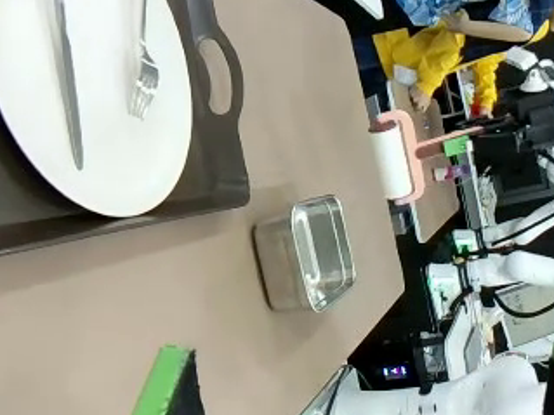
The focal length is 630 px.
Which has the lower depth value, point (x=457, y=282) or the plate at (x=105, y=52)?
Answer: The plate at (x=105, y=52).
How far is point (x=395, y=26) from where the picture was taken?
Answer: Roughly 217.5 centimeters.
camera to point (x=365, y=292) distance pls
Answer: Roughly 104.2 centimeters.
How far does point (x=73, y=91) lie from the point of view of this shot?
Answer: Roughly 44.3 centimeters.
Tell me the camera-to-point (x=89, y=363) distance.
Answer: Roughly 43.1 centimeters.
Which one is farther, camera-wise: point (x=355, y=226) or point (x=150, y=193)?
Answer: Point (x=355, y=226).
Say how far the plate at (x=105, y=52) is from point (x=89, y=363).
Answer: Roughly 24.3 centimeters.
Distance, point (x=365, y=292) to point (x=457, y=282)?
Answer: Roughly 129.8 centimeters.
